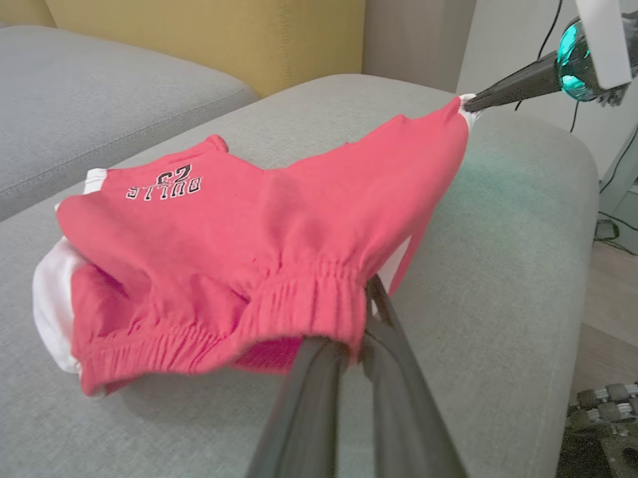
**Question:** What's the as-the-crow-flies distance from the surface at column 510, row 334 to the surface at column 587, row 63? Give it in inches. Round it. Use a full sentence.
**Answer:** Between the surface at column 510, row 334 and the surface at column 587, row 63, the distance is 8 in.

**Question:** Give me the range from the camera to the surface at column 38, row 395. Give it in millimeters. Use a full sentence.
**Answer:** The estimated depth of the surface at column 38, row 395 from the camera is 190 mm.

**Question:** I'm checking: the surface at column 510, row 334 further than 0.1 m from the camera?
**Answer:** yes

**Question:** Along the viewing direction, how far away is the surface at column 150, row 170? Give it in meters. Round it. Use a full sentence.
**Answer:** The surface at column 150, row 170 has a depth from the camera of 0.33 m.

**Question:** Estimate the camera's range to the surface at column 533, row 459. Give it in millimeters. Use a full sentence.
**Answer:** The range from the camera to the surface at column 533, row 459 is 156 mm.

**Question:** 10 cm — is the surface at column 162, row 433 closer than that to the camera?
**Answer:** no

